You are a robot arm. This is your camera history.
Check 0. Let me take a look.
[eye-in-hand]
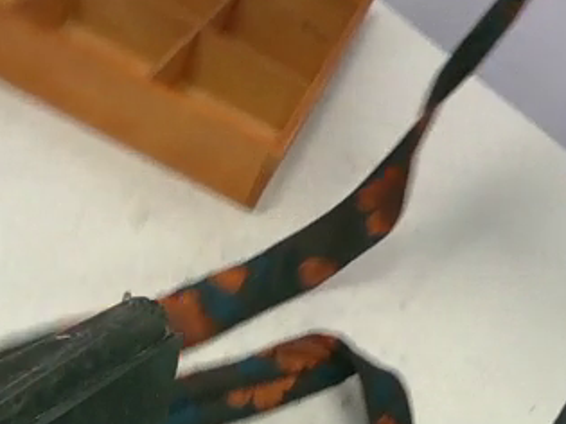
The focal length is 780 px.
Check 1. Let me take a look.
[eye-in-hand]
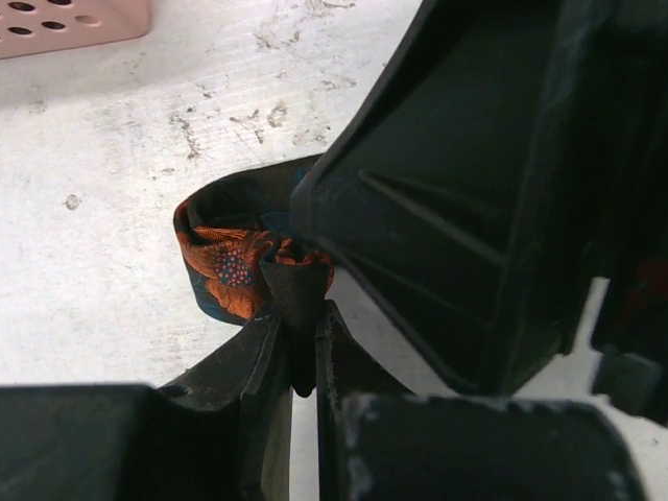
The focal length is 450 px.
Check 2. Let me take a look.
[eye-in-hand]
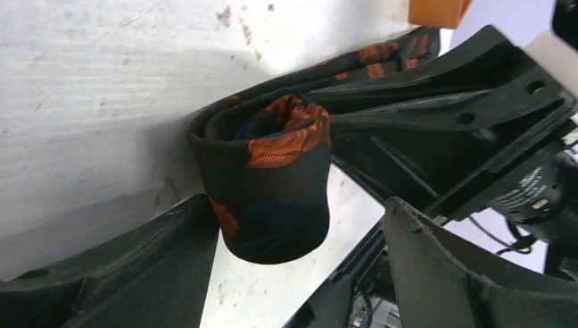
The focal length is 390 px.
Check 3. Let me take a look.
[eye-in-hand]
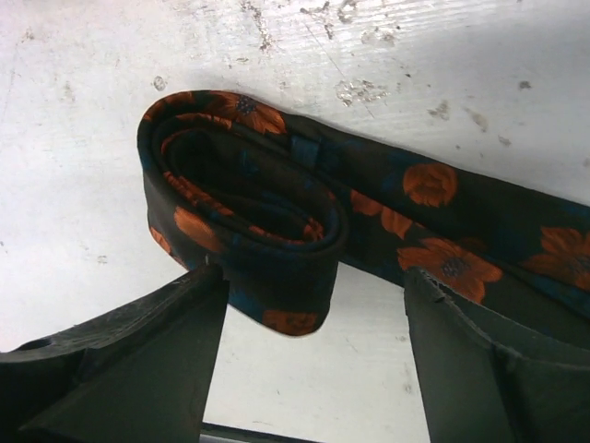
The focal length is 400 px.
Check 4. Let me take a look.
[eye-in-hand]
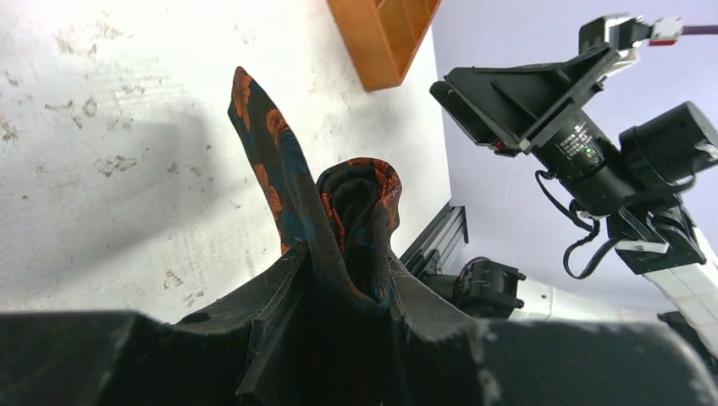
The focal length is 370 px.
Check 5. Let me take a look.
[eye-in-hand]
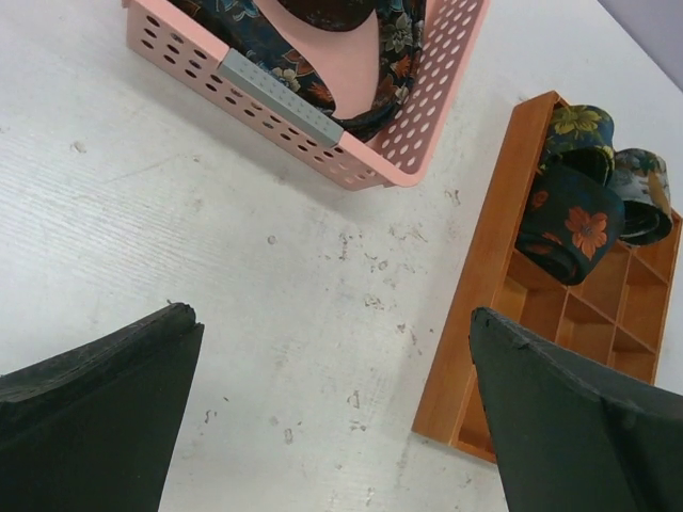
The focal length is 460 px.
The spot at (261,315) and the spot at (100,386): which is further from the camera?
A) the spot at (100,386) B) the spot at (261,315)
B
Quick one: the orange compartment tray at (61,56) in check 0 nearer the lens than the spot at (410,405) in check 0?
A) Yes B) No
B
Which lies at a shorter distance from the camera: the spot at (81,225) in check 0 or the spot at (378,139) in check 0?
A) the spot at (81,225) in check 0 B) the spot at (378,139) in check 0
A
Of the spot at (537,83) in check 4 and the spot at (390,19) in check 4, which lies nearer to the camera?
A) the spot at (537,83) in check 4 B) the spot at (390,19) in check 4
A
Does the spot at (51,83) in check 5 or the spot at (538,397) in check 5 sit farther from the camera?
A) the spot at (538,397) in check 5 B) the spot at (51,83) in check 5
B
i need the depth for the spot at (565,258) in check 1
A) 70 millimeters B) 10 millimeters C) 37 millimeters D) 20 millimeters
A
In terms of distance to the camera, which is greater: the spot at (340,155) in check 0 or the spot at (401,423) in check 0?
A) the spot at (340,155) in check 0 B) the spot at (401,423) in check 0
A
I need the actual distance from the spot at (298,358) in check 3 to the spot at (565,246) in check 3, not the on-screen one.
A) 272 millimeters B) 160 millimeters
B
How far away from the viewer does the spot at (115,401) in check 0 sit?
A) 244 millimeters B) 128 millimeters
B
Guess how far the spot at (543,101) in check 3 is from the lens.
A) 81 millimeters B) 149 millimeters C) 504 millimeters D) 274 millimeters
B
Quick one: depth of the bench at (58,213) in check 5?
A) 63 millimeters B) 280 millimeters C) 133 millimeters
B
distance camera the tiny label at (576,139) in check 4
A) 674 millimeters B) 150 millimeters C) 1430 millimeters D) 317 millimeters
D
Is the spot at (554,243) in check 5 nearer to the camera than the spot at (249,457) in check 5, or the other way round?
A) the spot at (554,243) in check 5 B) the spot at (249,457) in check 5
B
